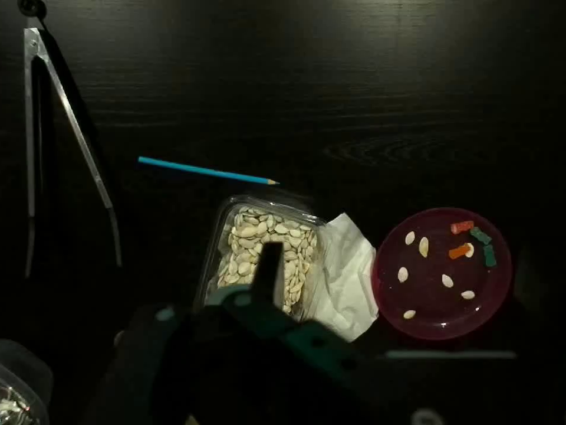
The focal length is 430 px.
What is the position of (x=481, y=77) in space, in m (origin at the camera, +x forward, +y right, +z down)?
(0.510, 0.241, -0.164)

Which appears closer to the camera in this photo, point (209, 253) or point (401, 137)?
point (401, 137)

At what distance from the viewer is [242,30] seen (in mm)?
511

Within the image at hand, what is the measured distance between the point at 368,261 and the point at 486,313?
181mm

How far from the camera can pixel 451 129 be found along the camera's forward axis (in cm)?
52.6

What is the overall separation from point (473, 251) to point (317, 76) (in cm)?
30.6

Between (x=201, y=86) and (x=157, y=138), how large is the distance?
84mm

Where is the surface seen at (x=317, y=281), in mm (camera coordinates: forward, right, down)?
(550, 44, 88)

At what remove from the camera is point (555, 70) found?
19.82 inches

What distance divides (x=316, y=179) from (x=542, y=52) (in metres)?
0.312

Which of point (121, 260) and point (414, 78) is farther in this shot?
point (121, 260)

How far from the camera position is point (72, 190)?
1.865ft

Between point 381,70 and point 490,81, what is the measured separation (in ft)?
0.444

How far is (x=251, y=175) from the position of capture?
1.814 ft

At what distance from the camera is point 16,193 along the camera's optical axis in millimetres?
573

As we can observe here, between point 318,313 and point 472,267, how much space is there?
0.217 m

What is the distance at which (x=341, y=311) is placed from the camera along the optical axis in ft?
1.907

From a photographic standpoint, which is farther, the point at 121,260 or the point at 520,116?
the point at 121,260

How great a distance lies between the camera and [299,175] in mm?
550

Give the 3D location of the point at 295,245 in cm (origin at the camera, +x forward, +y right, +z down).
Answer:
(53.4, 1.6, 4.1)

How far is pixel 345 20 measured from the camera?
503 mm
